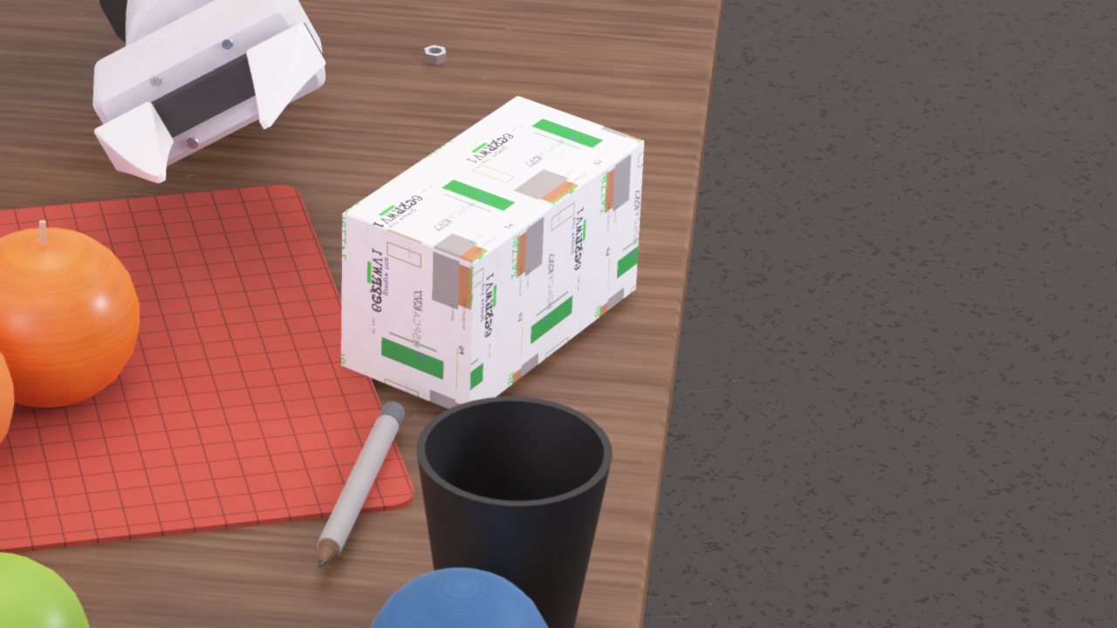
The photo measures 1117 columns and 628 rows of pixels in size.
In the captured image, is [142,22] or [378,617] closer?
[378,617]

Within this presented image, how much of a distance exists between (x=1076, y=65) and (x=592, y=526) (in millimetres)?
1930

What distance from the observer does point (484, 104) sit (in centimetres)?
171.0

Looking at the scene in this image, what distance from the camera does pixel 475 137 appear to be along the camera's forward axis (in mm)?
1527

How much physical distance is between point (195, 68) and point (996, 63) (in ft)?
5.644

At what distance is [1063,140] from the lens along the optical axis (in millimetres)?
3072

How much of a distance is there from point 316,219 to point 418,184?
0.133m

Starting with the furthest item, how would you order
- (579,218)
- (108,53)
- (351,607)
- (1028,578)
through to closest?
(1028,578) > (108,53) > (579,218) > (351,607)

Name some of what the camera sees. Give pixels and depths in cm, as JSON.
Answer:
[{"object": "cup", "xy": [522, 469], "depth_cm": 136.8}, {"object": "box", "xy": [490, 253], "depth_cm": 145.1}]

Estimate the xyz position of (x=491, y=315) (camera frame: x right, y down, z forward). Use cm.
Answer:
(-2.7, 0.1, 146.8)

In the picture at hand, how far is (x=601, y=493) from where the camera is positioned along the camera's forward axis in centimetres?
132.4

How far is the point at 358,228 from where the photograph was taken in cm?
146.9

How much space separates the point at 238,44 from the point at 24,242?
5.92 inches

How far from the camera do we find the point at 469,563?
4.338 feet

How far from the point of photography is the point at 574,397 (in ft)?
4.925

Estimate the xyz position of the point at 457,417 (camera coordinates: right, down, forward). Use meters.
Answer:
(-0.037, 0.038, 1.351)

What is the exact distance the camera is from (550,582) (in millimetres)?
1328
